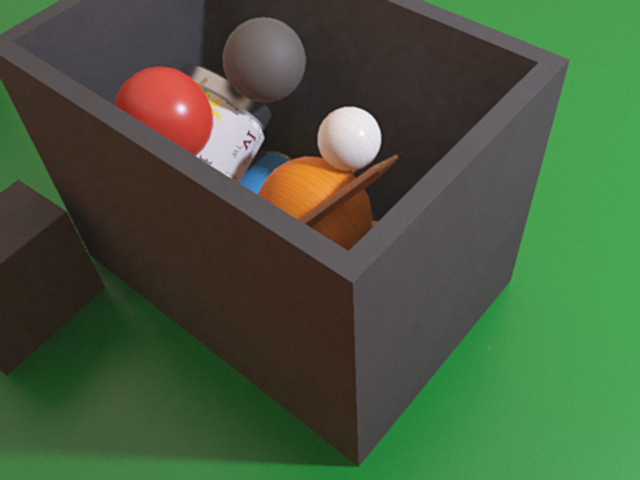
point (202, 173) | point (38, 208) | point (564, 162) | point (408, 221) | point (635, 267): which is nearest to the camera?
point (408, 221)

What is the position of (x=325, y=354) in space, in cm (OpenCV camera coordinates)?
(0.3, 6.4, 39.6)

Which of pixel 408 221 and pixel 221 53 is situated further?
pixel 221 53

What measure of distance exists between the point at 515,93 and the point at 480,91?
2.42 inches

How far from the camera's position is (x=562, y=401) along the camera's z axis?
51.1 centimetres

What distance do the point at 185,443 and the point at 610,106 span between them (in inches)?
20.23

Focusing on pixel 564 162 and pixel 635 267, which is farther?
pixel 564 162

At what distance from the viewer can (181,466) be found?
49.6 centimetres

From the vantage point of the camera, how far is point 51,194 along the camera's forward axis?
0.669 metres

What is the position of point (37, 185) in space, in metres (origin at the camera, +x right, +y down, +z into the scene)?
(-0.270, -0.052, 0.678)

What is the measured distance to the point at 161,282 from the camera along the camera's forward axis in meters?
0.524

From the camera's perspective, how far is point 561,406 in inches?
20.04

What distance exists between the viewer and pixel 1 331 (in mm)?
522

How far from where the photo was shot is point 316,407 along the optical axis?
0.467m

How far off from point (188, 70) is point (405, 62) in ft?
0.511

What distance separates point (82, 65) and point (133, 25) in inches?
1.94

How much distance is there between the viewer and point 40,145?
1.663 feet

